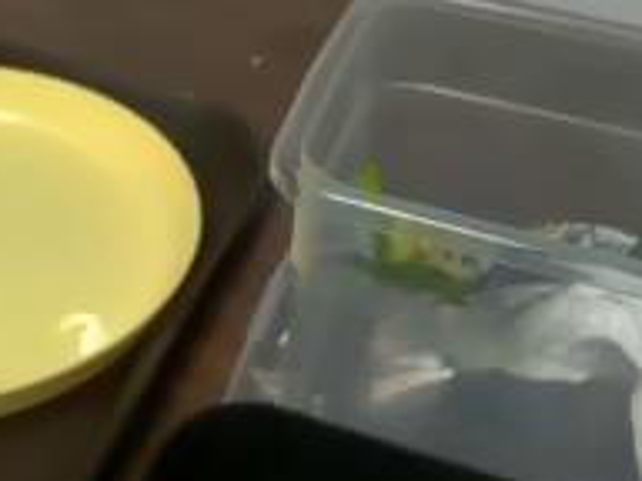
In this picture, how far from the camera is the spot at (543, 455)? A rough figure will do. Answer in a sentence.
The distance between the lens and the spot at (543, 455) is 315 mm.
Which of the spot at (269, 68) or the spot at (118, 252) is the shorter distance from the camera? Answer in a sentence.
Of the spot at (269, 68) and the spot at (118, 252), the shallower in depth is the spot at (118, 252).
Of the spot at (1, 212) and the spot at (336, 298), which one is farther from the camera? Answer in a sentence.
Between the spot at (336, 298) and the spot at (1, 212), the more distant from the lens is the spot at (1, 212).
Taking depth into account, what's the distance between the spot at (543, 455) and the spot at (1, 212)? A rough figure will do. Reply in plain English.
Straight-line distance, the spot at (543, 455) to the spot at (1, 212): 200 mm.
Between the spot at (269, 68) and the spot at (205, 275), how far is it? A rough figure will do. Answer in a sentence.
In the real scene, the spot at (205, 275) and the spot at (269, 68) are separated by 163 mm, point to point.
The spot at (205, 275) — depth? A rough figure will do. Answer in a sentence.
The picture puts the spot at (205, 275) at a depth of 371 mm.
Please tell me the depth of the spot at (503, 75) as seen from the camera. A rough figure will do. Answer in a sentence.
In camera coordinates, the spot at (503, 75) has a depth of 349 mm.
